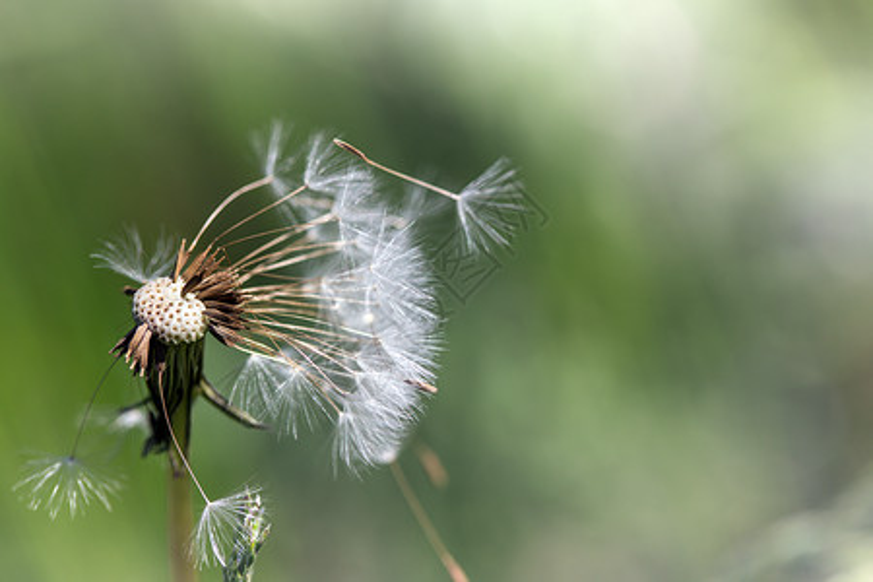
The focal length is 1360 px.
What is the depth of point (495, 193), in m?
0.120
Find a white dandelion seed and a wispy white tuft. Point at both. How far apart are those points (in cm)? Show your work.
White dandelion seed: at (474, 202), depth ~ 12.0 cm
Wispy white tuft: at (64, 485), depth ~ 10.4 cm
Gap across the image ~ 3.9 cm
Depth gap = 12.0 - 10.4 = 1.6 cm
Total distance = sqrt(gap across the image**2 + depth gap**2) = sqrt(3.9**2 + 1.6**2) = 4.2 cm
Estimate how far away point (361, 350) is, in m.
0.110
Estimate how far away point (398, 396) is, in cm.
10.0
